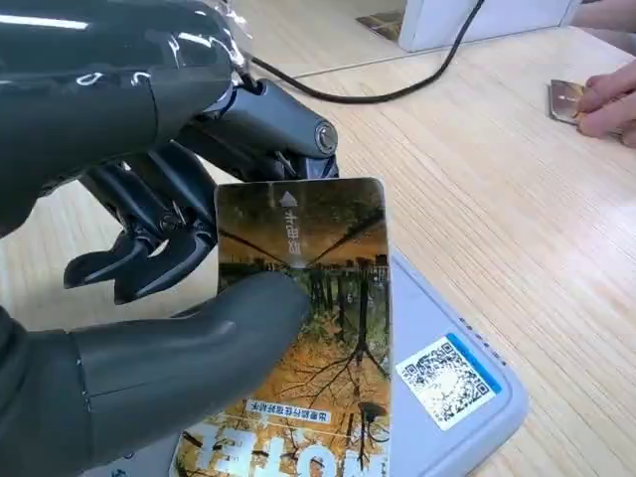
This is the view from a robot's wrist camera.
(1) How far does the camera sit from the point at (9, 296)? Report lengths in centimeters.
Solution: 15.4 cm.
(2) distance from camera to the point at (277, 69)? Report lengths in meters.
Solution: 0.282 m.
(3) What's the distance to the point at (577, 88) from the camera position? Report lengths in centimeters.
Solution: 31.7 cm.
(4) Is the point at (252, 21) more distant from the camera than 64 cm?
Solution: No.
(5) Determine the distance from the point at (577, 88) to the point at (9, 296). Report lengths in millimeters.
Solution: 370 mm.
